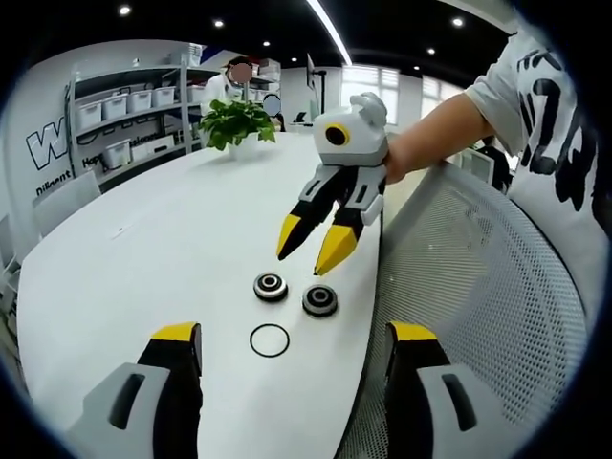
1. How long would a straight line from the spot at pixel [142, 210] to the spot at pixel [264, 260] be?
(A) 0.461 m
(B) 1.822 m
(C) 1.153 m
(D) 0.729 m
A
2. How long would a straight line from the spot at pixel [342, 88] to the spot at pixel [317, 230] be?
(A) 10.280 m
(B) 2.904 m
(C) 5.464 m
C
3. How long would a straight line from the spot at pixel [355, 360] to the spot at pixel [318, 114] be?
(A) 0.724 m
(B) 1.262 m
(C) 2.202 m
C
